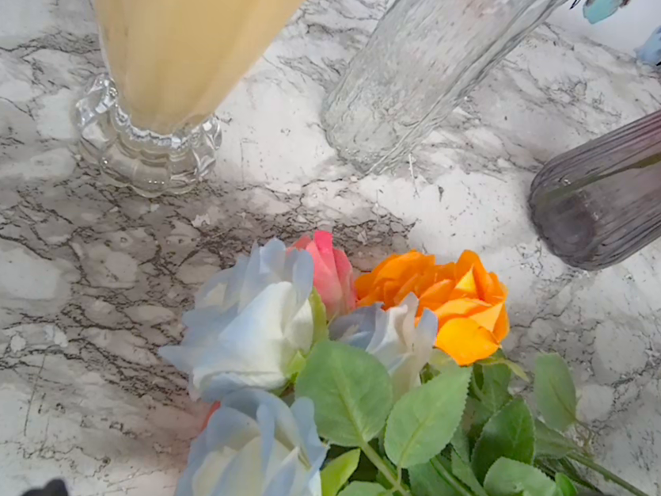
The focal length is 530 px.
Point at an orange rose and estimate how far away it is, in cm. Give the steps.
Pixel: (459, 290)
Edges: (385, 260), (508, 332)
Size in the image = √((508 - 385)² + (332 - 260)²) = 143 px
Actual size ≈ 7.9 cm
Distance = focal length × actual size / size in the image = 530 × 7.9 / 143 = 29.3 cm
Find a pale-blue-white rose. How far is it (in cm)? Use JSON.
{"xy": [390, 333], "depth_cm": 23.9}
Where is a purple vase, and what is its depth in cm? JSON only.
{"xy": [622, 188], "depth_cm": 40.6}
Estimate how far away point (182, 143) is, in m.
0.316
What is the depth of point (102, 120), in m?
0.320
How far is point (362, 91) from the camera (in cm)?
36.9
